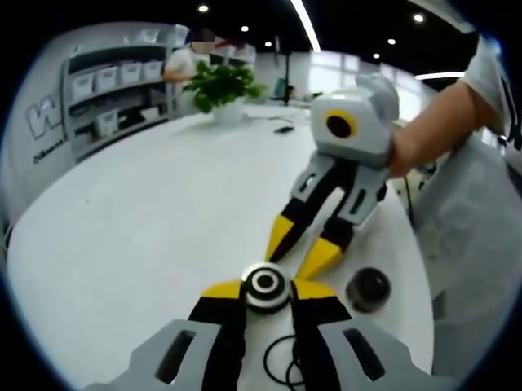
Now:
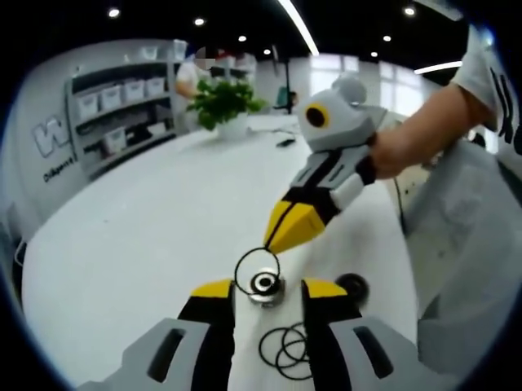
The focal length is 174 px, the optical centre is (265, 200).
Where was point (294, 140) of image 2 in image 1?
[293, 128]
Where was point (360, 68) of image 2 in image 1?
[360, 67]
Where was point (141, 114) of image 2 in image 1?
[135, 97]
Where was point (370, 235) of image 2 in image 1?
[381, 228]
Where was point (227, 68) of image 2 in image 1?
[226, 57]
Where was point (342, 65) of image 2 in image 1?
[343, 63]
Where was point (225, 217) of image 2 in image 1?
[220, 200]
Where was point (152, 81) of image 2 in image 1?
[149, 64]
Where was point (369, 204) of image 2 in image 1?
hidden
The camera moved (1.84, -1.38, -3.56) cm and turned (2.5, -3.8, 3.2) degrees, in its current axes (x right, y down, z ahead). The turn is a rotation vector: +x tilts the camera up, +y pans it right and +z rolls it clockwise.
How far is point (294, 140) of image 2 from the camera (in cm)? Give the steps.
Match in image 1: (293, 128)
Lens distortion: small
Without the rotation = (293, 128) rotated by (-2.5, 3.8, -3.2) degrees = (301, 134)
Disparity in x = 301 - 294 = 7 px, too small to triangulate
Depth ≈ 68.2 cm
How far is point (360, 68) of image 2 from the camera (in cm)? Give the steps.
Match in image 1: (360, 67)
Lens distortion: too large to triangulate
Depth ≈ 313.5 cm
